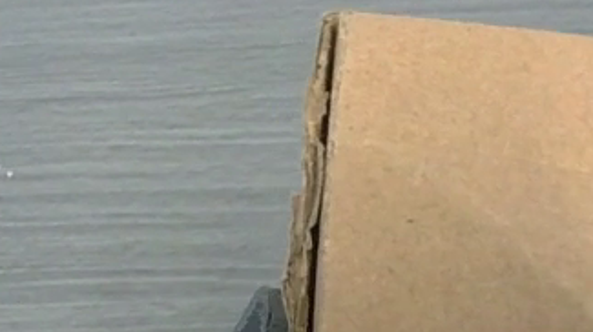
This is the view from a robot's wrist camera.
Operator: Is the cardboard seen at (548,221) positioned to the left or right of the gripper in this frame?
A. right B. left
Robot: A. right
